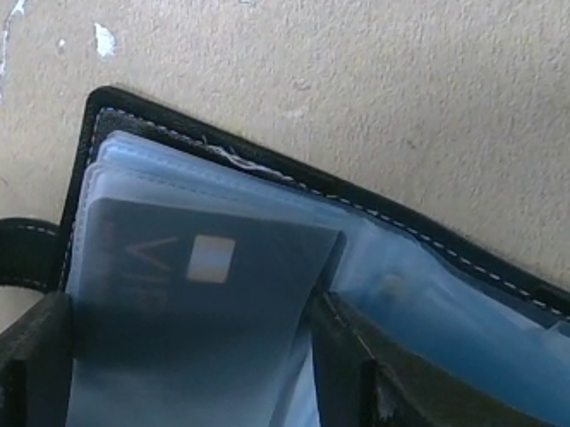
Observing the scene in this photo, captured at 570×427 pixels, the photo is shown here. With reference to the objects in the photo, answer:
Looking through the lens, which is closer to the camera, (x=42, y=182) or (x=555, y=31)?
(x=555, y=31)

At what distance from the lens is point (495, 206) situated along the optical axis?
0.14 metres

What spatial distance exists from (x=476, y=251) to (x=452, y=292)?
10 millimetres

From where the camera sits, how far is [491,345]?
0.438ft

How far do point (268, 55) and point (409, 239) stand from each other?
4.7cm

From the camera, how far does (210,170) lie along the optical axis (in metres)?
0.14

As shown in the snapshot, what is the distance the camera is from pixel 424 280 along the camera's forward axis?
13.9 centimetres

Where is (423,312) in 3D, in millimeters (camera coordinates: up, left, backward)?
(-20, -27, -140)

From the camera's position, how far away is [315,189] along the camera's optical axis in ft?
0.47

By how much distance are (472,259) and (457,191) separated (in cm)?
1.5

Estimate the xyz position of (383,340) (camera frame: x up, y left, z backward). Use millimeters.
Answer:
(-21, -16, -116)

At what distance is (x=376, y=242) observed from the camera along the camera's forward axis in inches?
5.55

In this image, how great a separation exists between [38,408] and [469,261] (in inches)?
3.46

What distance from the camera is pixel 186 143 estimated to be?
14.6 cm

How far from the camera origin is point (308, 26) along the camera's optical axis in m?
0.13

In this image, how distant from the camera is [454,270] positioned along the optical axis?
0.14 meters

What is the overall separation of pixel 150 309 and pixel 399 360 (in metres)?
0.06

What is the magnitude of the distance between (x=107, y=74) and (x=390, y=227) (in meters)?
0.07

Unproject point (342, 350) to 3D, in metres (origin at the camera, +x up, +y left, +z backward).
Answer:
(-0.024, -0.010, -0.118)

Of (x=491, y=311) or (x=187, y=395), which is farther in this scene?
(x=187, y=395)
